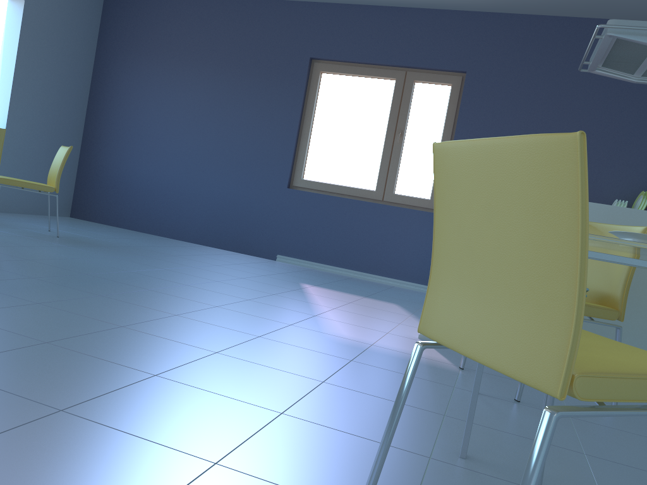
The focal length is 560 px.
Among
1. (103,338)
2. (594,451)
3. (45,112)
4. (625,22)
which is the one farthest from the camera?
(45,112)

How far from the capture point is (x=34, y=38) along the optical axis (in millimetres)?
5328

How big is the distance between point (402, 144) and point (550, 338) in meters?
4.45

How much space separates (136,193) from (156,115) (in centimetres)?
85

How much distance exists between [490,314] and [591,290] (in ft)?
5.09

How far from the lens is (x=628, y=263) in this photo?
1.26 meters

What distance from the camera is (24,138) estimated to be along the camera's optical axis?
544 centimetres

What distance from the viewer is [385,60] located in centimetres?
512

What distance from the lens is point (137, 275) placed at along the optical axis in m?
3.17

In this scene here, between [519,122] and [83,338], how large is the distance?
13.3ft

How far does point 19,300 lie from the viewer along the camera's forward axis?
7.02ft

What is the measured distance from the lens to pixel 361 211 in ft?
17.0

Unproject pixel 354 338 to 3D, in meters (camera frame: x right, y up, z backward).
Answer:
(0.14, -0.43, -2.53)

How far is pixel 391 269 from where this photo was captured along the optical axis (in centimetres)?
509

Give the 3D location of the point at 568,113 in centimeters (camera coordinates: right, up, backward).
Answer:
(204, 107, -465)

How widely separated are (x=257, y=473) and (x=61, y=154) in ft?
13.0

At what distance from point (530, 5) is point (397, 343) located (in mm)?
3393

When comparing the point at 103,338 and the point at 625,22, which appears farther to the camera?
the point at 625,22

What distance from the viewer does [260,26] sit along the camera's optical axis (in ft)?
18.0

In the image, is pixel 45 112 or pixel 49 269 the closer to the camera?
pixel 49 269

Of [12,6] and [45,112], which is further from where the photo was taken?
[45,112]

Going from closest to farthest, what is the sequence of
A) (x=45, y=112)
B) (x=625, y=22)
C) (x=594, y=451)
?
(x=594, y=451), (x=625, y=22), (x=45, y=112)

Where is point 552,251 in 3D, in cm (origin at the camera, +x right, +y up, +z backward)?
(33, -1, -81)
